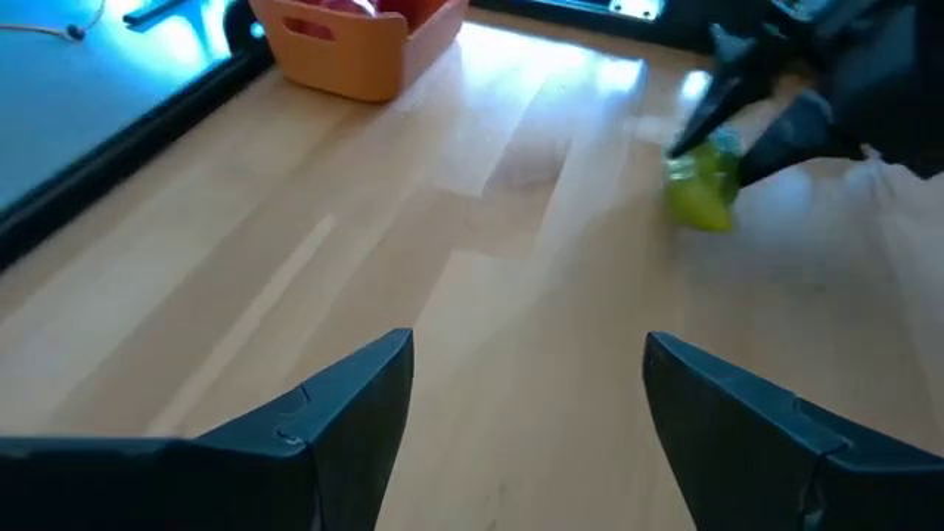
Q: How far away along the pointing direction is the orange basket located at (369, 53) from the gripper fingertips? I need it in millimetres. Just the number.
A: 306
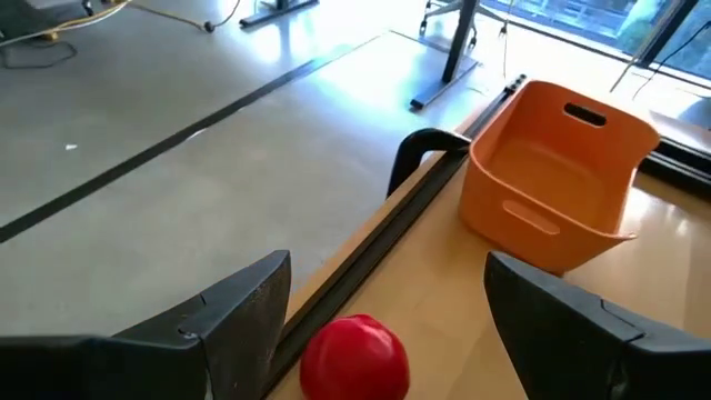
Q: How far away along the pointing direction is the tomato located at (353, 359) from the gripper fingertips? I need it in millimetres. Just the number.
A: 70
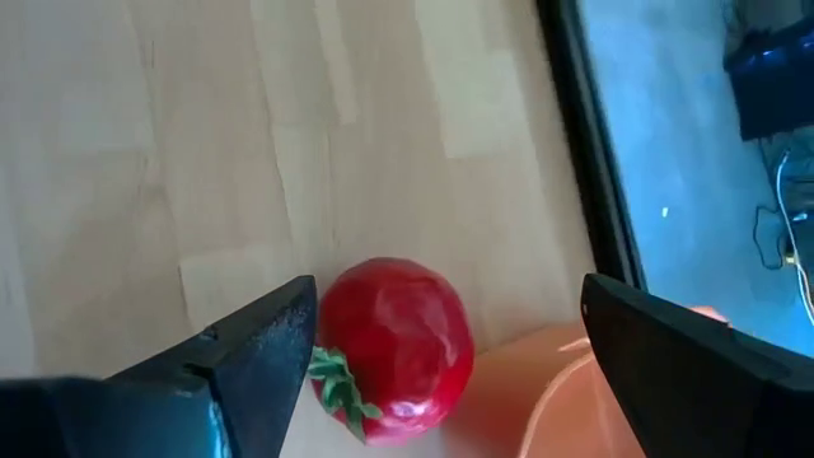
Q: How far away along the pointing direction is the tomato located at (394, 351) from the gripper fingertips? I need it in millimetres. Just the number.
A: 20
